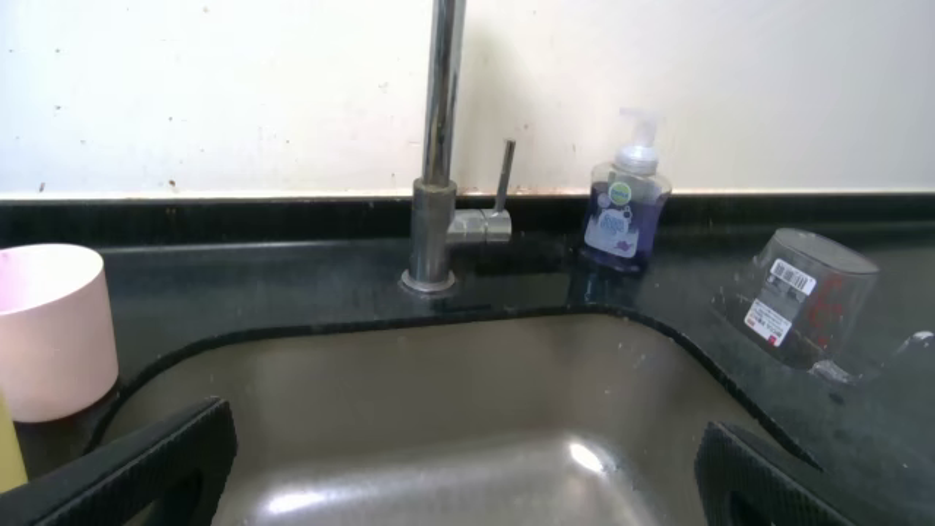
Suppose the faucet is pushed on its left side, camera view. Does it slide toward the pink cup?
no
Which side of the pink cup, left or right in the image, would need padding to protect it from a sideways knock against the soap bottle at (631, 190)?
right
Rotate this picture by 180°. Which side is the faucet on relative to the soap bottle at (631, 190), right or left?
right
Would a student be correct in claiming the camera is closer to the pink cup than to the faucet?
yes
Scanning this photo from bottom to top, which of the faucet or the pink cup do you reach last?
the faucet
